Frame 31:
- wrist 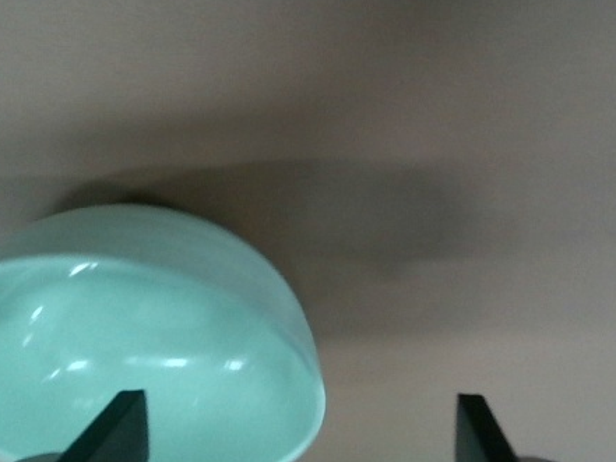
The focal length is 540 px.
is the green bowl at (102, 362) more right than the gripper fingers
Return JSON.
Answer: {"result": false}
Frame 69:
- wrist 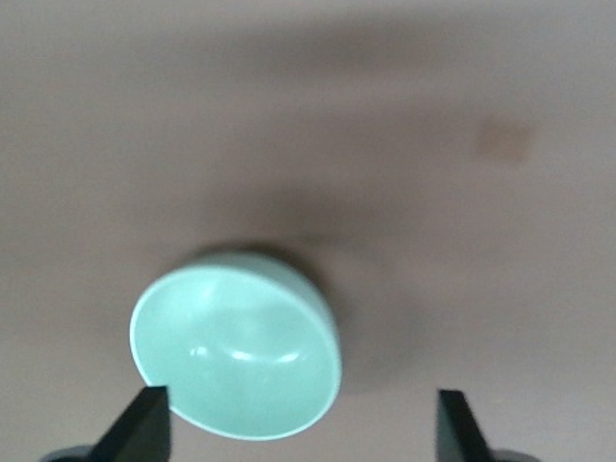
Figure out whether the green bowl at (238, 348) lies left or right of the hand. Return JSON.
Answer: {"result": "left"}
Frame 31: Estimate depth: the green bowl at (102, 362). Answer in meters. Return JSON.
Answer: {"result_m": 0.234}
